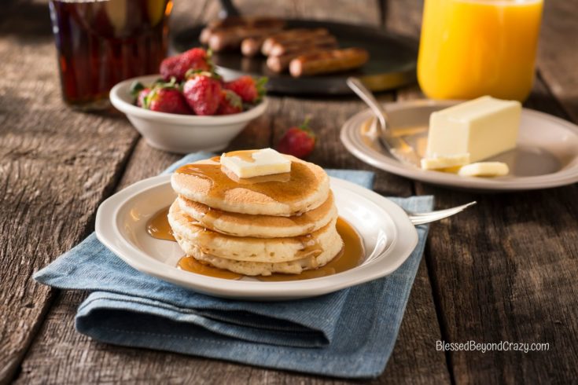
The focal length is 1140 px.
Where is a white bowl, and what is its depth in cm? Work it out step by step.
Position in the image: (181, 125)
Edges: (110, 100), (236, 134)
Span in the image = √((236 - 110)² + (134 - 100)²) = 131 px
Actual span ≈ 10.9 cm
Distance from the camera = focal length · actual span / span in the image = 1140 · 10.9 / 131 = 94.9 cm
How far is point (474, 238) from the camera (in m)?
0.822
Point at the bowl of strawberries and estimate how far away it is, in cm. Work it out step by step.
Position in the image: (189, 104)
Edges: (112, 103), (266, 104)
Span in the image = √((266 - 112)² + (104 - 103)²) = 154 px
Actual span ≈ 12.9 cm
Distance from the camera = focal length · actual span / span in the image = 1140 · 12.9 / 154 = 95.5 cm
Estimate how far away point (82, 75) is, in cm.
105.1
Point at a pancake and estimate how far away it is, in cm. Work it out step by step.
Position in the image: (250, 245)
Edges: (174, 236), (338, 250)
Span in the image = √((338 - 174)² + (250 - 236)²) = 165 px
Actual span ≈ 10.2 cm
Distance from the camera = focal length · actual span / span in the image = 1140 · 10.2 / 165 = 70.5 cm
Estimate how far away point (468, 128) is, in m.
0.918
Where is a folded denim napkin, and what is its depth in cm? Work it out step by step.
Position in the image: (235, 323)
Edges: (34, 276), (399, 320)
Span in the image = √((399 - 34)² + (320 - 276)²) = 368 px
Actual span ≈ 22.0 cm
Distance from the camera = focal length · actual span / span in the image = 1140 · 22.0 / 368 = 68.2 cm
